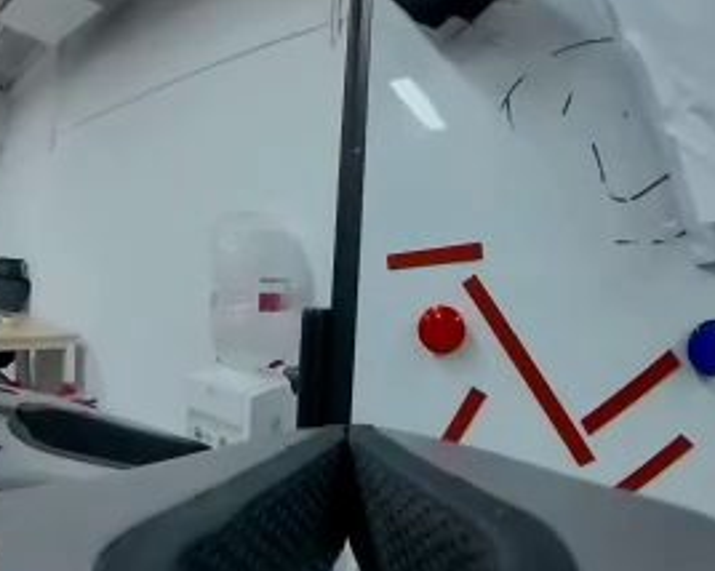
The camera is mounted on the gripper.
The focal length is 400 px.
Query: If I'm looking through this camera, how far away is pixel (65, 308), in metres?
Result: ~2.18 metres.
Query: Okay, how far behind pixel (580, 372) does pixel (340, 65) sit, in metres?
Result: ~1.10 metres.
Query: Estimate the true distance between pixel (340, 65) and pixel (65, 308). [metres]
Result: ~2.18 metres.
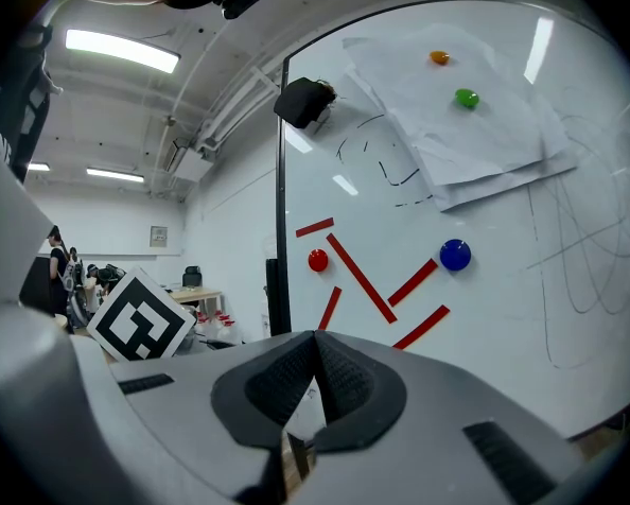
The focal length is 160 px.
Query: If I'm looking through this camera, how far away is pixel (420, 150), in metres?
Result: ~0.13 metres.
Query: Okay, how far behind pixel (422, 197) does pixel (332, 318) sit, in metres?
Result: ~0.06 metres.
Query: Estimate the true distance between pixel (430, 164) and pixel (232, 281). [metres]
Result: ~2.26 metres.
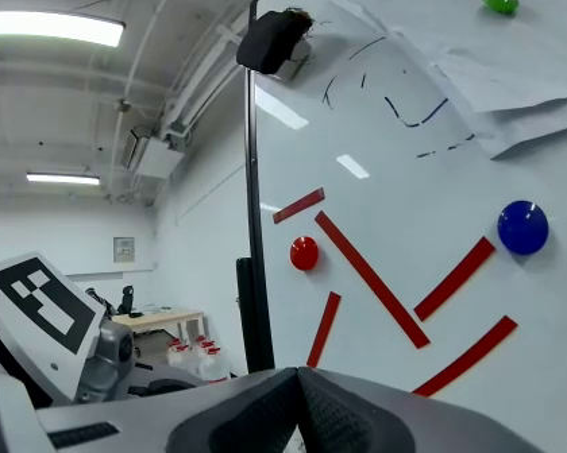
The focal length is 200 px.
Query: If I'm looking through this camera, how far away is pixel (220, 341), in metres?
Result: ~1.93 metres.
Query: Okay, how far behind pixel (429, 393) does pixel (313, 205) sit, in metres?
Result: ~0.09 metres.
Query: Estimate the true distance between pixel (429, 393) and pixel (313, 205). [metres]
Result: ~0.17 metres.
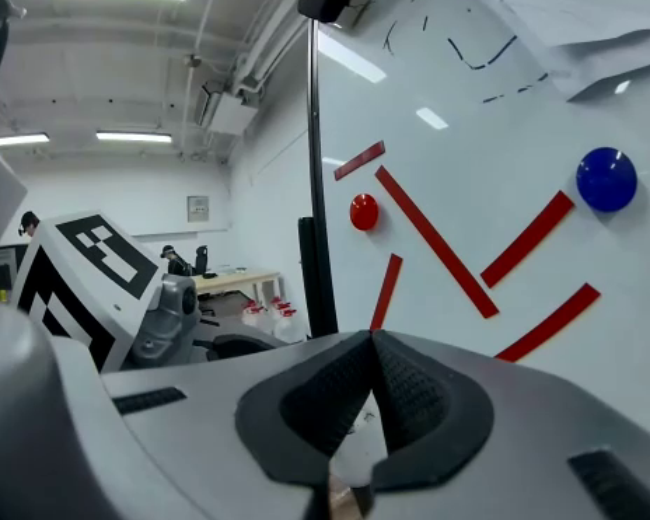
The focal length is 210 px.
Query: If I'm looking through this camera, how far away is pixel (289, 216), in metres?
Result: ~2.20 metres.
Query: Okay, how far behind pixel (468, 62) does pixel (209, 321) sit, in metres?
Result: ~0.09 metres.
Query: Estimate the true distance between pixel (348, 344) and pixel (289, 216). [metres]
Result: ~2.19 metres.
